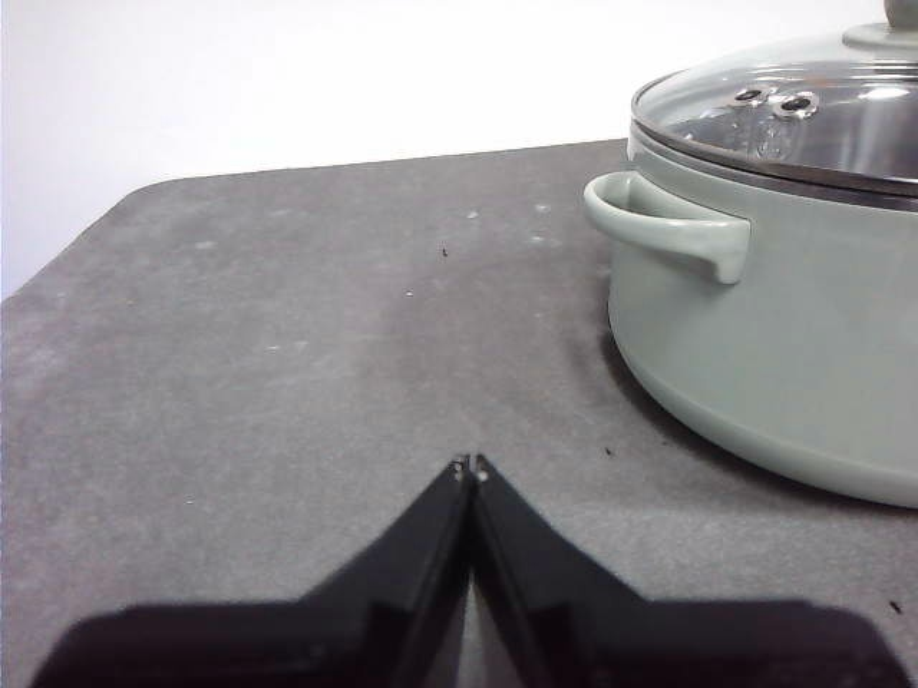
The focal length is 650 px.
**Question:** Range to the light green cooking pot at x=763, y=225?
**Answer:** I'd estimate 227mm.

